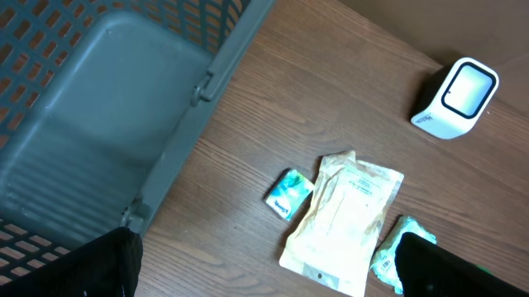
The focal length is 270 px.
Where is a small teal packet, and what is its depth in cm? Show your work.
Location: (293, 189)
Opposite edges: (275, 211), (303, 176)
Size in the image = √((303 - 275)² + (211 - 176)²) = 45 px
Actual size ≈ 7.3 cm
Distance from the camera = focal length × actual size / size in the image = 270 × 7.3 / 45 = 43.8 cm
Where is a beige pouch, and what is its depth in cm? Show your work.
Location: (331, 242)
Opposite edges: (310, 207), (379, 233)
Size in the image = √((379 - 310)² + (233 - 207)²) = 74 px
Actual size ≈ 12.5 cm
Distance from the camera = focal length × actual size / size in the image = 270 × 12.5 / 74 = 45.6 cm
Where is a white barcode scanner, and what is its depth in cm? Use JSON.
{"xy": [461, 87], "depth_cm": 45.9}
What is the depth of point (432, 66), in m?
0.55
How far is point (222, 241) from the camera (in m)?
0.44
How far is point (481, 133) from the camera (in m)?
0.54
